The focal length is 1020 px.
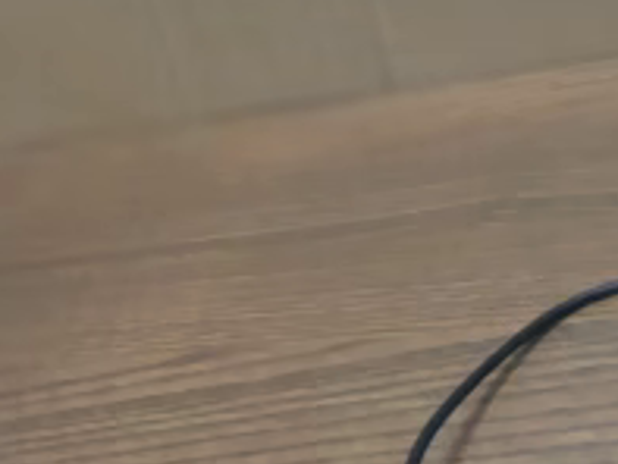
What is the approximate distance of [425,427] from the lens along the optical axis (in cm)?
37.1

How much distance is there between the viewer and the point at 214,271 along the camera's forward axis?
1.712ft

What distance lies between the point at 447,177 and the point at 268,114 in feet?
0.586

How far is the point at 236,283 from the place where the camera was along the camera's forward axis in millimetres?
507

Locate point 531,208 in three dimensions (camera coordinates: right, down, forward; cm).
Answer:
(10.8, -1.2, 48.4)

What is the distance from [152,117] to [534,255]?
0.349m

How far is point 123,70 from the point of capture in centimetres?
70.2

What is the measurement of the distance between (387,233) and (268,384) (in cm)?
10.9

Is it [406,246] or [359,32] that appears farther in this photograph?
[359,32]

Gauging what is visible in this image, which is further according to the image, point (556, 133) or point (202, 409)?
point (556, 133)

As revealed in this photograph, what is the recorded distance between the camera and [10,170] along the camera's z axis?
0.722 metres

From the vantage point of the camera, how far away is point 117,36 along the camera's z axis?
27.10 inches

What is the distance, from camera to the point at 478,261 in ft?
1.512

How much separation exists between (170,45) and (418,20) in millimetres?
170

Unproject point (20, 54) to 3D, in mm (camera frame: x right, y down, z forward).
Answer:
(-197, -124, 717)

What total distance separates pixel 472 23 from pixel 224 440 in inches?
12.71

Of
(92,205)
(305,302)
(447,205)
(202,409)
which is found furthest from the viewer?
(92,205)

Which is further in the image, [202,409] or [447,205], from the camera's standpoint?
[447,205]

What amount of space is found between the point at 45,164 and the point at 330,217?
0.851ft

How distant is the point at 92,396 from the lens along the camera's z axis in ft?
1.510

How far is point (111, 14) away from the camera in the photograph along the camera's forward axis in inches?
26.82

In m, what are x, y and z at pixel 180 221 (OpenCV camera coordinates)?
(-0.070, -0.007, 0.581)

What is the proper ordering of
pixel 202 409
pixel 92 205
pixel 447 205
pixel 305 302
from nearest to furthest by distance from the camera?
pixel 202 409 < pixel 305 302 < pixel 447 205 < pixel 92 205
